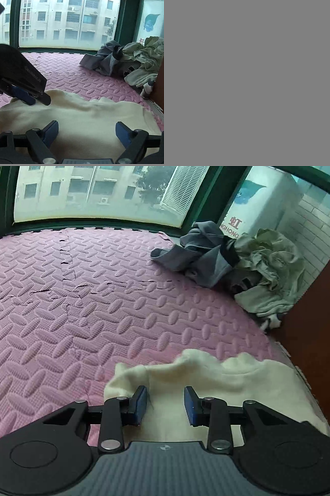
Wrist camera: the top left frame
[request] i need the depth for the surface at (29, 17)
[reply] 61.1 cm
[request] Seen from the camera, which is farther off, the surface at (45, 99) or the surface at (39, 23)?
[reply] the surface at (39, 23)
[request] Which is nearer in depth, the surface at (4, 123) or the surface at (39, 97)?
[reply] the surface at (4, 123)
[request] what is distance between the surface at (29, 17) and the surface at (45, 99)
[reply] 60.4 cm
[request] Of the surface at (26, 121) and the surface at (31, 34), which one is farther from the camera?
[reply] the surface at (31, 34)
